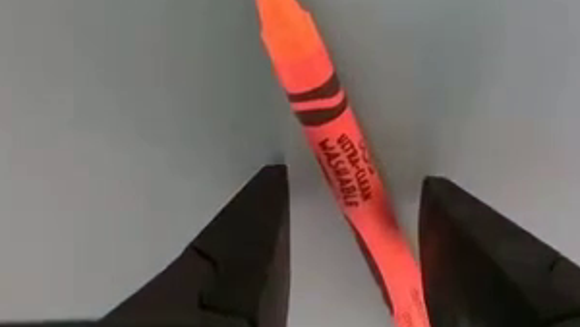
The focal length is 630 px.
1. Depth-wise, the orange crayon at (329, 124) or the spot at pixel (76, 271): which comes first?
the orange crayon at (329, 124)
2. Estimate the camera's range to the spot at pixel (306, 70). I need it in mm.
98 millimetres
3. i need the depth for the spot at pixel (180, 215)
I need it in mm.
118 millimetres
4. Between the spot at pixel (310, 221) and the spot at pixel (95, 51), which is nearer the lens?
the spot at pixel (95, 51)
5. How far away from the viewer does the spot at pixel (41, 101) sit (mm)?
103 millimetres
